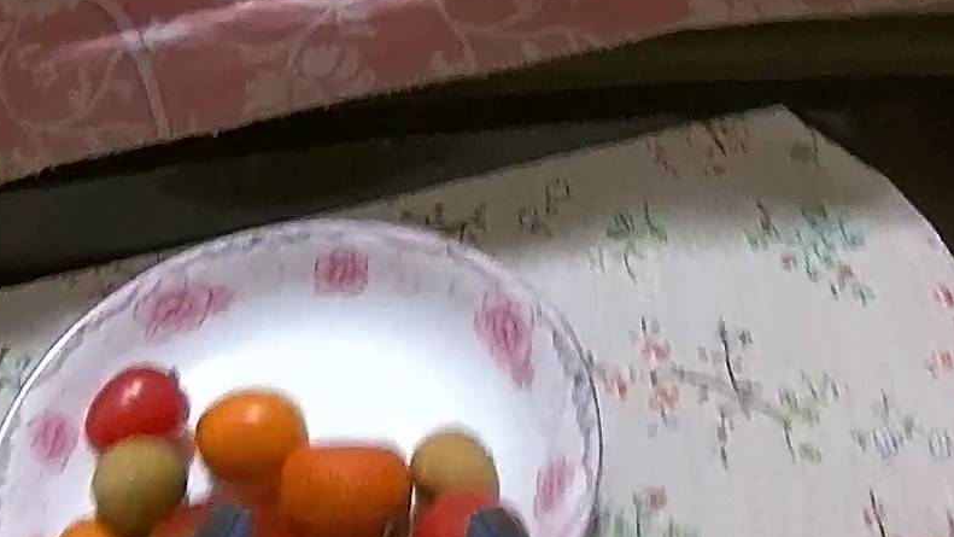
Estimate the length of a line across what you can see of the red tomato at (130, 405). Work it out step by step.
Actual span: about 3.1 cm
Edge pixels: (87, 414), (184, 395)
Span in pixels = sqrt((184 - 87)^2 + (414 - 395)^2) = 99 px
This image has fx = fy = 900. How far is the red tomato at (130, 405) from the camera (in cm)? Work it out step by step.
Depth = focal length * actual span / span in pixels = 900 * 3.1 / 99 = 28.2 cm
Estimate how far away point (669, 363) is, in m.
0.284
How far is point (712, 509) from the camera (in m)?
0.244
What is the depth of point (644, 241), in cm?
32.3
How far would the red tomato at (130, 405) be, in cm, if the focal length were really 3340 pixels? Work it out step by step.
Depth = focal length * actual span / span in pixels = 3340 * 3.1 / 99 = 104.6 cm
